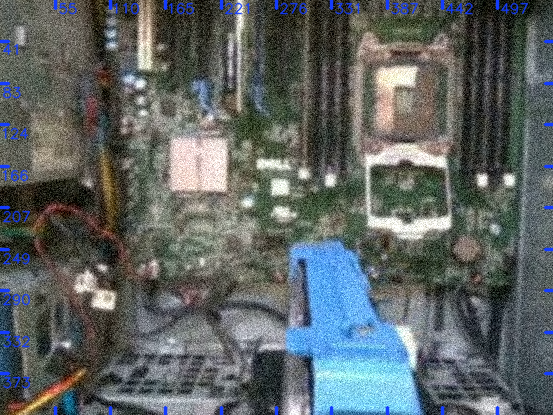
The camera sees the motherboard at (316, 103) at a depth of 44.6 centimetres.
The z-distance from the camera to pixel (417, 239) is 46.0 centimetres.
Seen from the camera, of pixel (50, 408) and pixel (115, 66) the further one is pixel (115, 66).
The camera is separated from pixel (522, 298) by 45.0 centimetres.
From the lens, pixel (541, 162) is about 41.9 centimetres away.
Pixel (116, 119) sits 44.8 centimetres from the camera.
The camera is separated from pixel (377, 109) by 44.7 centimetres.
